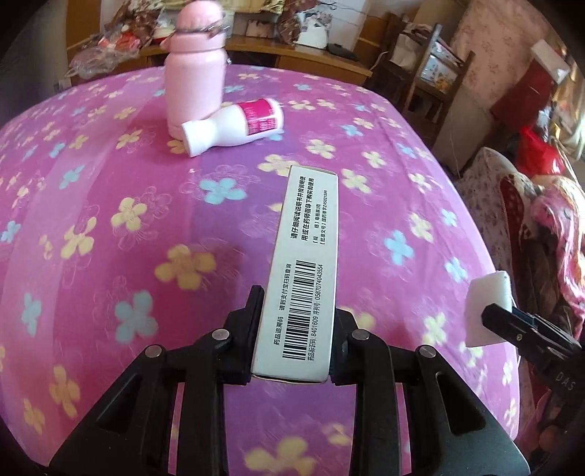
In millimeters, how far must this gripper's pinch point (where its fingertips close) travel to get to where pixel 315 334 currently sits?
57

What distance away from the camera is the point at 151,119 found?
9.62 inches

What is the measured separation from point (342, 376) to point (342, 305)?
0.330ft

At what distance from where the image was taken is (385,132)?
36.3 cm

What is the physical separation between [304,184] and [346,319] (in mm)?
67

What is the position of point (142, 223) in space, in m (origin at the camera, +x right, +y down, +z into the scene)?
(-0.126, -0.014, 0.162)

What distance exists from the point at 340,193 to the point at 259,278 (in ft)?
0.425

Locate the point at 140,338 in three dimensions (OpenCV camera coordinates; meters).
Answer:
(-0.101, 0.067, 0.117)

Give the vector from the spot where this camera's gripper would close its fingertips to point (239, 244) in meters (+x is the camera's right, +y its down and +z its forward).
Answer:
(-0.039, -0.031, 0.043)

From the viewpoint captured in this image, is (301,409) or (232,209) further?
(232,209)

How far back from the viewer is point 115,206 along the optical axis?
6.43 inches

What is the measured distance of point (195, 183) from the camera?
0.197 metres

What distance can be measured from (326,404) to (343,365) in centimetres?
8.6

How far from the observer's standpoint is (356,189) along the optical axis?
243 mm

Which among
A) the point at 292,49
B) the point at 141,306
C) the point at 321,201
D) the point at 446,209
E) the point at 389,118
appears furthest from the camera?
the point at 292,49

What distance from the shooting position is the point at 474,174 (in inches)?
26.67

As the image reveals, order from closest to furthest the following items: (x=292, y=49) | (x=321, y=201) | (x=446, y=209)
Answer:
(x=321, y=201) < (x=446, y=209) < (x=292, y=49)

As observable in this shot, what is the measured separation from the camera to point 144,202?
173 millimetres

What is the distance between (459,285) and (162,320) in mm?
295

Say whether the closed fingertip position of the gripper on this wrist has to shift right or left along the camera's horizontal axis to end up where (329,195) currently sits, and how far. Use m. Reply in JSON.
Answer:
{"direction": "right", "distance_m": 0.020}

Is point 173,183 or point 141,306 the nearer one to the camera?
point 141,306

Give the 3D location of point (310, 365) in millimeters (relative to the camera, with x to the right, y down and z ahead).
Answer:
(7, 43, 68)

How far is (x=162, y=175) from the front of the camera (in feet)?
0.636

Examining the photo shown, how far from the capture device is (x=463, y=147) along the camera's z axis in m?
1.128

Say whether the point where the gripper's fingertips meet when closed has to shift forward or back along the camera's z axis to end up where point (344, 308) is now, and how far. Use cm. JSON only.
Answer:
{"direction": "forward", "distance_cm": 3.4}

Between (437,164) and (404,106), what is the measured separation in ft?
3.061
